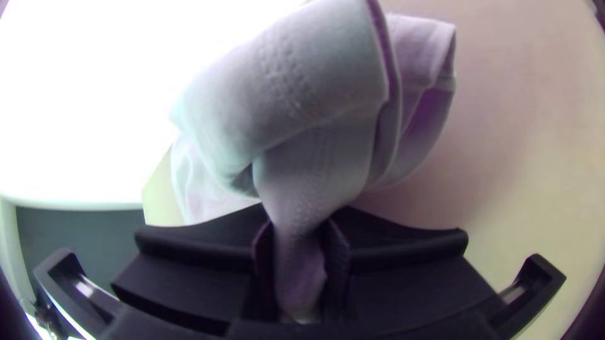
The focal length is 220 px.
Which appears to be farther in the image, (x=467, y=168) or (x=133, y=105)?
(x=133, y=105)

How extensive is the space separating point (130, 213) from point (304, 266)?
1.958 m

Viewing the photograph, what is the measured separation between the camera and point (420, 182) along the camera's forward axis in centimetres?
10.5

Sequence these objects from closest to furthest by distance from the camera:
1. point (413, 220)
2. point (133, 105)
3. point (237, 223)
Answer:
1. point (237, 223)
2. point (413, 220)
3. point (133, 105)

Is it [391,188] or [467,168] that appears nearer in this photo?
[467,168]

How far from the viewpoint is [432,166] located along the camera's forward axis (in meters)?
0.100

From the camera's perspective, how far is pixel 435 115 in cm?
8.9

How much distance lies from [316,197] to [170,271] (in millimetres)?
50

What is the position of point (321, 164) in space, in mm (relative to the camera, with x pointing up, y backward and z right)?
(-7, -70, 7)

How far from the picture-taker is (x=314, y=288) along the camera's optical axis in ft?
0.229

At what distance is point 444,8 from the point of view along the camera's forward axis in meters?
0.092

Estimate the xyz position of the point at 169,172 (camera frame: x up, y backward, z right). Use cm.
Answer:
(-6.0, -39.4, -27.9)

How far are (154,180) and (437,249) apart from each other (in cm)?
66.3

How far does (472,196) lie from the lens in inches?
3.33

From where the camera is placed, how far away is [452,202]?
0.092 m

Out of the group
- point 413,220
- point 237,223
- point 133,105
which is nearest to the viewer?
point 237,223

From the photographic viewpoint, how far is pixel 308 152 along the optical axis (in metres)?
0.069

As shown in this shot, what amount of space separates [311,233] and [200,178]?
13.7 centimetres

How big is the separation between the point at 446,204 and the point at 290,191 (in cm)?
8.6

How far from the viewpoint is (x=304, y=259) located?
7.0cm

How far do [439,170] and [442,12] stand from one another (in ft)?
0.315

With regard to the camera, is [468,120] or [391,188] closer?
[468,120]

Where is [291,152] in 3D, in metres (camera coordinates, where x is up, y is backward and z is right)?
(-0.003, -0.070, -0.003)
